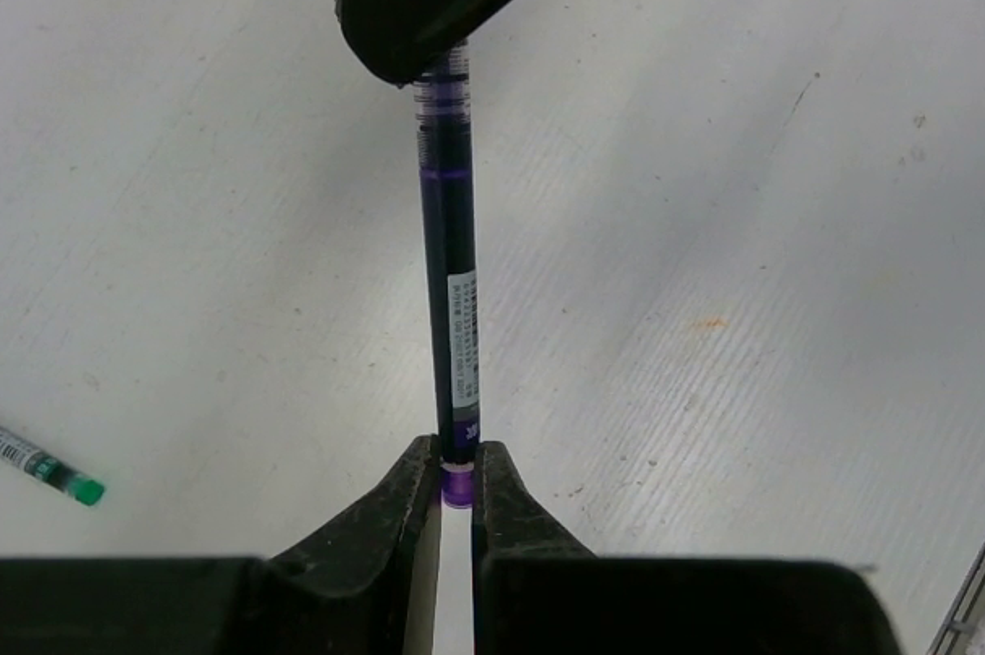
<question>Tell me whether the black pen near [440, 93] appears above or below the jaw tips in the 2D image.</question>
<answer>Above.</answer>
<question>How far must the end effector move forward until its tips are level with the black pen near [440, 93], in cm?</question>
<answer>Approximately 1.4cm.</answer>
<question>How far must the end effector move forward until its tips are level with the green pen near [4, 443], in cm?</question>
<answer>Approximately 5.7cm.</answer>
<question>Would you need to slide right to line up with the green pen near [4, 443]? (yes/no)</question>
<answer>No</answer>
